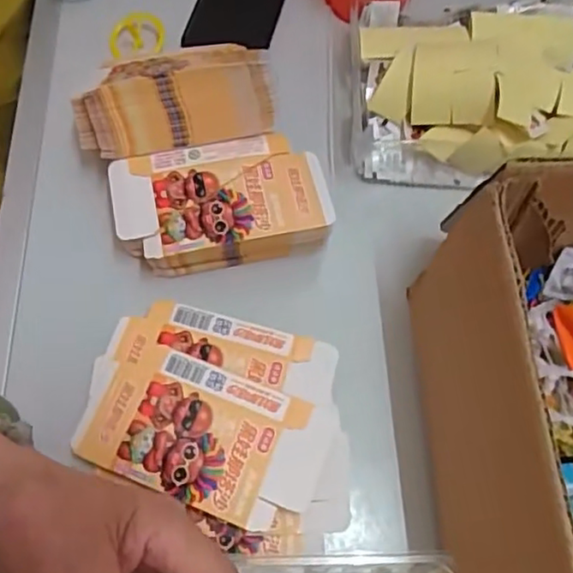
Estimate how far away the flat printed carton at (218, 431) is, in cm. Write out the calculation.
Endpoints: (90, 395), (318, 485)
Actual size ≈ 15.3 cm
Apparent size = √((318 − 90)² + (485 − 395)²) = 245 px
Focal length ≈ 610 px
Distance = focal length × actual size ÷ apparent size = 610 × 15.3 ÷ 245 = 38.1 cm
